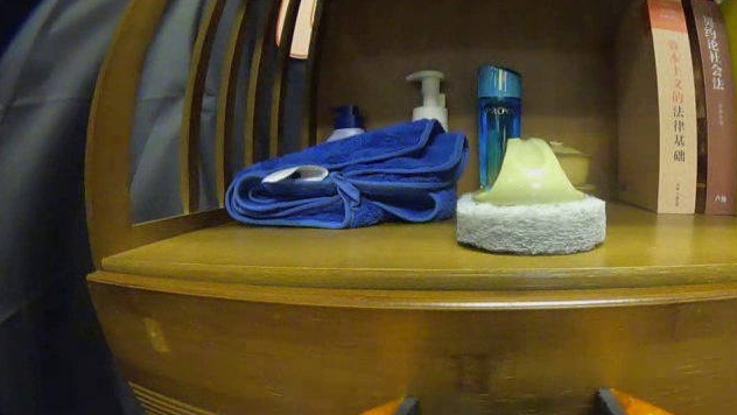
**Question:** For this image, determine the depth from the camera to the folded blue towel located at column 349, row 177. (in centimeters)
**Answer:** 29.5 centimeters

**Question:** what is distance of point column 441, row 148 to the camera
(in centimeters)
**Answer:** 33.9 centimeters

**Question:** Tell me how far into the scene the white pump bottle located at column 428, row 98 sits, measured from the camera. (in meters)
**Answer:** 0.497 meters

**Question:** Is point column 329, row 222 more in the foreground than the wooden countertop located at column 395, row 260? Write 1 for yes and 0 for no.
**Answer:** 0

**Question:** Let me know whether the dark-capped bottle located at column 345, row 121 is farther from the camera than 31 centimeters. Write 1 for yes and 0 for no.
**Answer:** 1

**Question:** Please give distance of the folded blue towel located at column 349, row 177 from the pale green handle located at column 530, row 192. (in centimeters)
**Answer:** 15.3 centimeters

